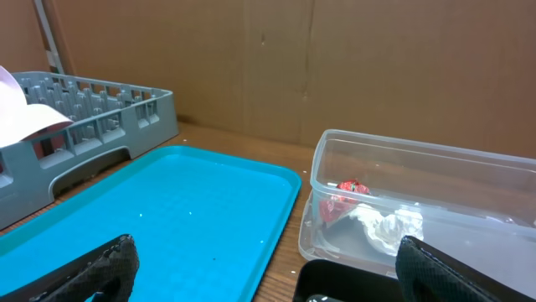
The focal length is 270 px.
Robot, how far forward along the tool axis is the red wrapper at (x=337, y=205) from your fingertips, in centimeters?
17.7
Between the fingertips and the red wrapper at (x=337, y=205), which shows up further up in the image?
the red wrapper at (x=337, y=205)
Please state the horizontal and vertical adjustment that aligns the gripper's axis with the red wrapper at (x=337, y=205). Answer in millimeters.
right by 79 and down by 109
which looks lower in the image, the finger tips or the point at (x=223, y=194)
the finger tips
